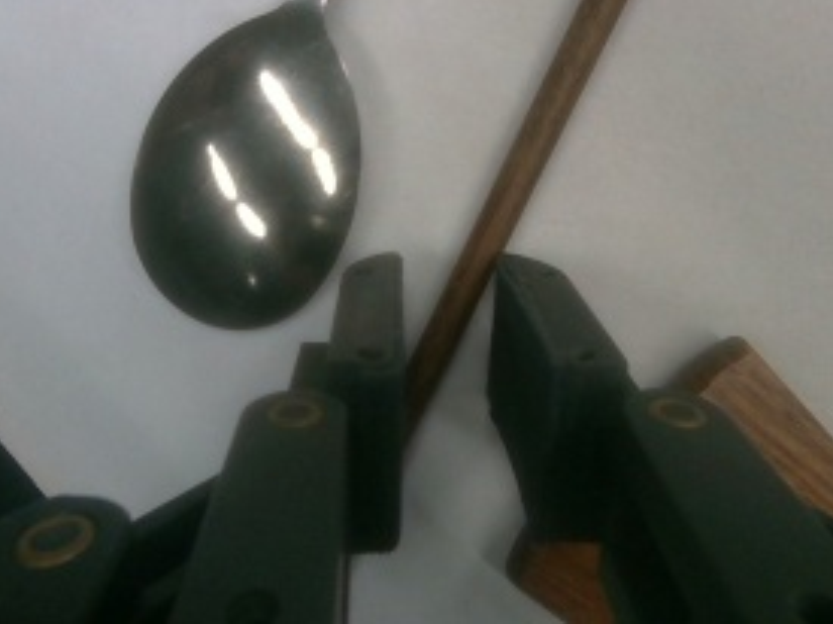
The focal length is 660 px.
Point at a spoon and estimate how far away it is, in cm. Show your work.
Pixel: (246, 171)
Endpoints: (156, 110), (356, 112)
Span in the image = √((356 − 156)² + (112 − 110)²) = 200 px
Actual span ≈ 3.2 cm
Depth = focal length × actual span / span in the image = 660 × 3.2 / 200 = 10.6 cm
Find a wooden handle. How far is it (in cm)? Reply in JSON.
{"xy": [464, 292], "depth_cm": 11.0}
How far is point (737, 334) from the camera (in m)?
0.110
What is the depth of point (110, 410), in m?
0.115
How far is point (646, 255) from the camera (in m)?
0.110
